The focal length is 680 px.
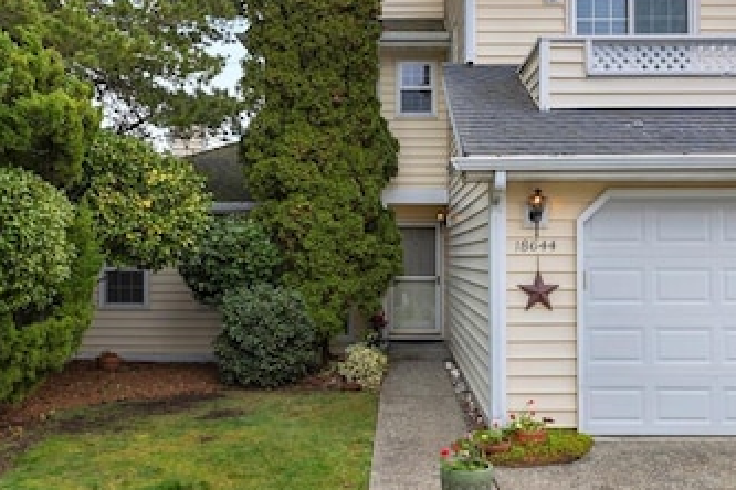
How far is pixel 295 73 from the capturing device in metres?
10.3

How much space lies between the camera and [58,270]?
744 cm

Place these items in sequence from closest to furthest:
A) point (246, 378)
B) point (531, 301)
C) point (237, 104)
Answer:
1. point (531, 301)
2. point (246, 378)
3. point (237, 104)

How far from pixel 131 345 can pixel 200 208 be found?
11.6ft

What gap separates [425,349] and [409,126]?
402 centimetres

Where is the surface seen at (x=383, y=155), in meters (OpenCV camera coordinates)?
(0.25, -1.42, 10.72)

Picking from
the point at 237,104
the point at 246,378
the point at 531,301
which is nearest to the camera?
the point at 531,301

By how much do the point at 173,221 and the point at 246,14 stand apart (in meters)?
4.39

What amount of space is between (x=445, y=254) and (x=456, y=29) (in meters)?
3.99

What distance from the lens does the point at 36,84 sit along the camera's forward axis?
7.55m

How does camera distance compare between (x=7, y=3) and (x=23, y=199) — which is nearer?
(x=23, y=199)

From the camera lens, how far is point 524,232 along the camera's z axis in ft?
22.0

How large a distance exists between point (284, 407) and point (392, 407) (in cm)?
136

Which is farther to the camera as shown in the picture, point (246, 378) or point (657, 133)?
point (246, 378)

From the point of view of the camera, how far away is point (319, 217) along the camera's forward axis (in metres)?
10.1

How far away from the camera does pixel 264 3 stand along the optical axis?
10.4 metres

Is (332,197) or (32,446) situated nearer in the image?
(32,446)

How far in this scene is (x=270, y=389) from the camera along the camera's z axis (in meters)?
9.60

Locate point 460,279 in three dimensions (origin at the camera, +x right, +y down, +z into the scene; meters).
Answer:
(1.39, 0.50, 10.10)

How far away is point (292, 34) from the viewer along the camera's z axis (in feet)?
33.8

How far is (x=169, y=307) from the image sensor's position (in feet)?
38.9

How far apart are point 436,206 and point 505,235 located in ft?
18.1

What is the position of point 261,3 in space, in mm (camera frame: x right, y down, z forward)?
(-1616, -3705, 10364)
